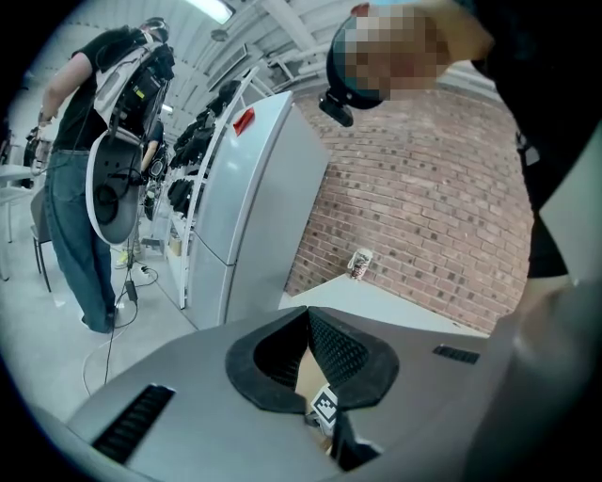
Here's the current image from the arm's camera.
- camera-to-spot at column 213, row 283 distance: 0.617m
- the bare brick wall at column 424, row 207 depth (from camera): 0.660m
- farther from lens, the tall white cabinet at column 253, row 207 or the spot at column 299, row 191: the spot at column 299, row 191
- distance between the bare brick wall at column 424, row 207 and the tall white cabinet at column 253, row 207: 0.912m
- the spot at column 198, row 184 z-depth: 0.750m
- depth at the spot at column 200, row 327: 0.740m
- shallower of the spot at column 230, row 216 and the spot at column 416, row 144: the spot at column 230, row 216
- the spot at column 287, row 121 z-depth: 0.536m
